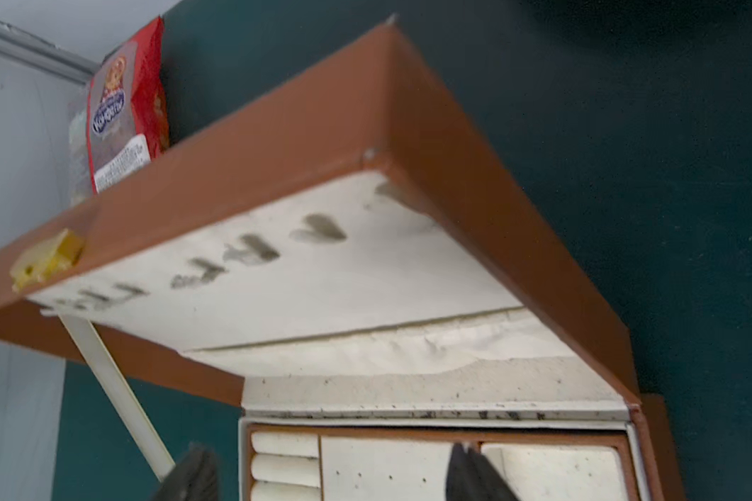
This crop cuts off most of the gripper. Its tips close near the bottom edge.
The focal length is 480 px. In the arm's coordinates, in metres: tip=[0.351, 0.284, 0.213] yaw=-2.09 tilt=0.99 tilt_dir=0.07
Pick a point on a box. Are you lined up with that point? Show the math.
Box: pixel (327, 271)
Where the gripper would land if lowered vertically: (547, 426)
Error right in the picture ≈ -0.017 m
Error up in the picture ≈ 0.044 m
Picture right, in the arm's axes = (cos(yaw), sin(yaw)) = (cos(-2.09), sin(-2.09)) = (-0.496, -0.868)
Picture up, in the arm's axes = (-sin(yaw), cos(yaw)) = (0.868, -0.496)
Move = error right * picture right + error up * picture up = -0.017 * (-0.496, -0.868) + 0.044 * (0.868, -0.496) = (0.047, -0.007) m
New position = tip + move = (0.351, 0.284) + (0.047, -0.007) = (0.398, 0.277) m
Length of the move = sqrt(0.047^2 + (-0.007)^2) = 0.048 m
Lined up (within 0.02 m)? 0.048 >= 0.02, so no
